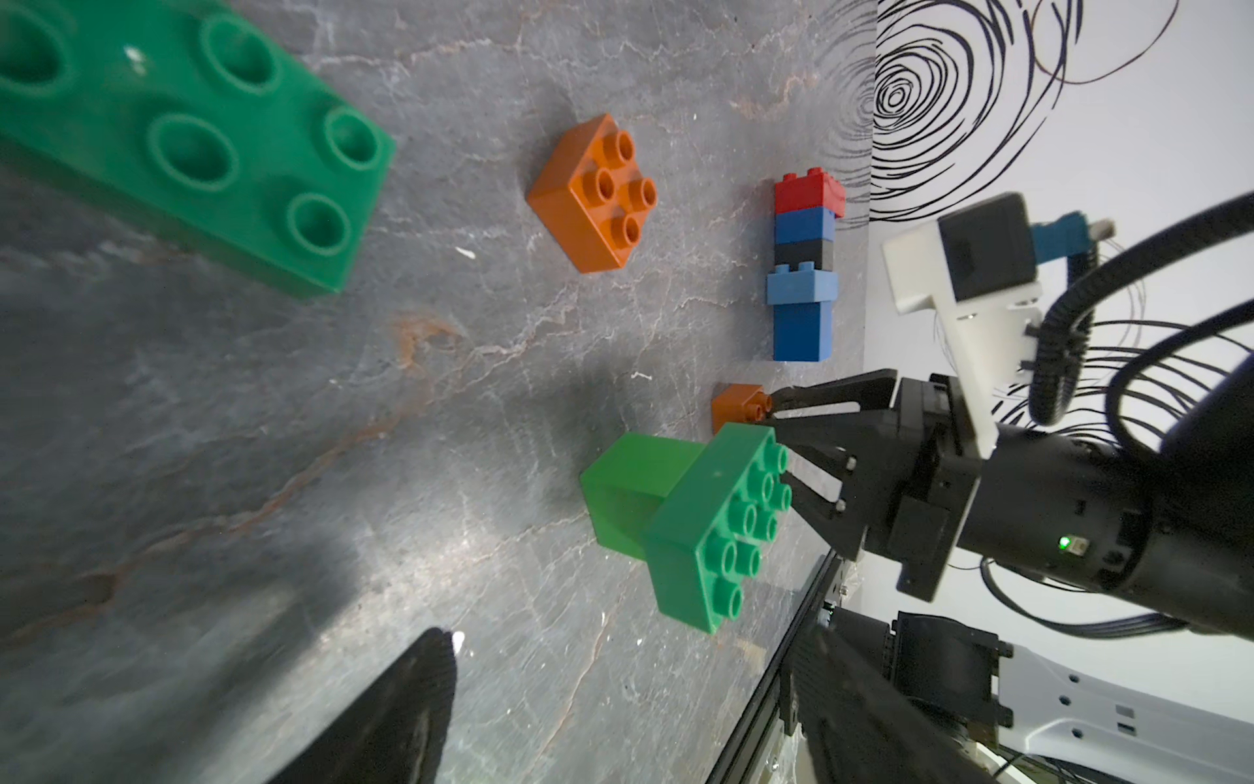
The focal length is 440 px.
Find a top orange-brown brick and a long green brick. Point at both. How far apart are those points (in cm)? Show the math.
Top orange-brown brick: pixel (594, 197), depth ≈ 12.9 cm
Long green brick: pixel (159, 110), depth ≈ 6.0 cm
Gap in the image plane ≈ 5.9 cm
Depth gap = 12.9 − 6.0 = 6.9 cm
Total distance = √(gap in the image plane² + depth gap²) = √(5.9² + 6.9²) = 9.1 cm
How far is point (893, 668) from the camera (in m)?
0.39
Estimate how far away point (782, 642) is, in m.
0.38
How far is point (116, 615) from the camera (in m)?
0.07
